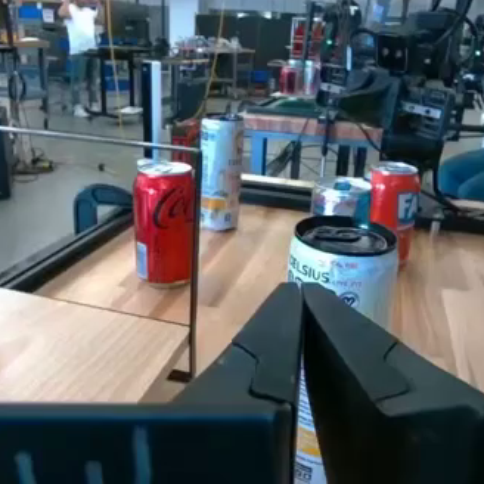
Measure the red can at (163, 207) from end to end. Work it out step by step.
True size ≈ 12.8 cm
Edge pixels: (163, 161), (163, 285)
Size in the image = 285 - 161 = 124 px
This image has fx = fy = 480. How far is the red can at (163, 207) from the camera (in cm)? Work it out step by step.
Distance = focal length · true size / size in the image = 480 · 12.8 / 124 = 49.5 cm
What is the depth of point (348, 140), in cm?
174.2
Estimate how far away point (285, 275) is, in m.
0.55
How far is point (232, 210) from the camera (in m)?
0.66
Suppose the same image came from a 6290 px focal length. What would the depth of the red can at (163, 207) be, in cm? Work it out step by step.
Distance = focal length · true size / size in the image = 6290 · 12.8 / 124 = 649.3 cm
